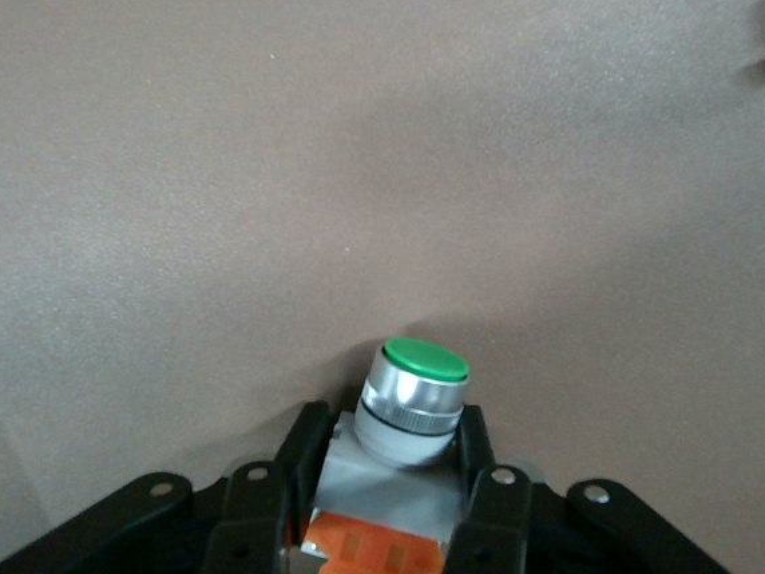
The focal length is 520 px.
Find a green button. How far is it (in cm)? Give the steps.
Position in the image: (429, 360)
Edge pixels: (383, 346), (467, 374)
Span in the image = sqrt((467 - 383)^2 + (374 - 346)^2) = 89 px
Physical span: about 2.4 cm
Distance from the camera = focal length * physical span / span in the image = 520 * 2.4 / 89 = 14.0 cm
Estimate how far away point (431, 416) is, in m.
0.135
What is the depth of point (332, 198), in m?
0.150
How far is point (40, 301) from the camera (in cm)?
14.7
